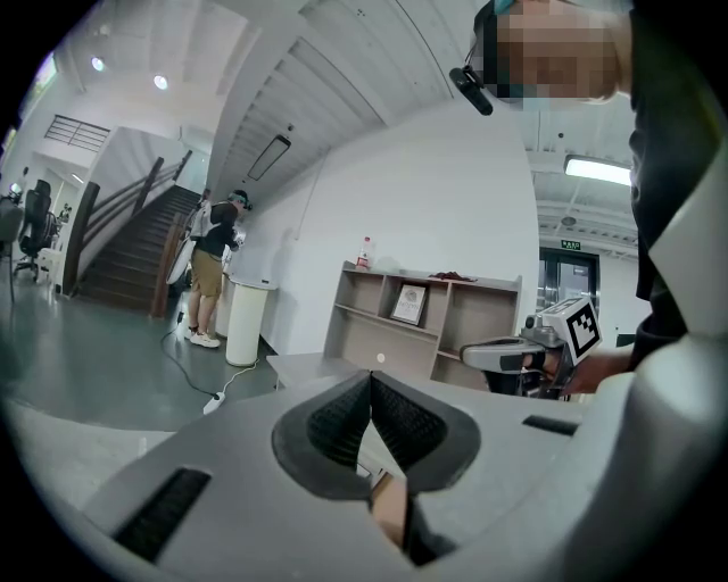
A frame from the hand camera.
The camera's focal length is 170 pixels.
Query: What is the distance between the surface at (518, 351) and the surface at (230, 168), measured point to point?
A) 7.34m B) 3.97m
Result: B
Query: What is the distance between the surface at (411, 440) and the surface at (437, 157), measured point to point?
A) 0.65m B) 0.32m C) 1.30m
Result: C
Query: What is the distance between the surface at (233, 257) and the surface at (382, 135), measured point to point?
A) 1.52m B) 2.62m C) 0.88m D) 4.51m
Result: D
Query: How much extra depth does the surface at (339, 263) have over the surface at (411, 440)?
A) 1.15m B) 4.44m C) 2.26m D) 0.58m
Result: A
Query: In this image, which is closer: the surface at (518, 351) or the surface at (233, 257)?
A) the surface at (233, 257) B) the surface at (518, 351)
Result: B
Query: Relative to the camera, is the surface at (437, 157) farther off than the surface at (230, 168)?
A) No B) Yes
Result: A
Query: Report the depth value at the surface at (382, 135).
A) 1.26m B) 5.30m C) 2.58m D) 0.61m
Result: A
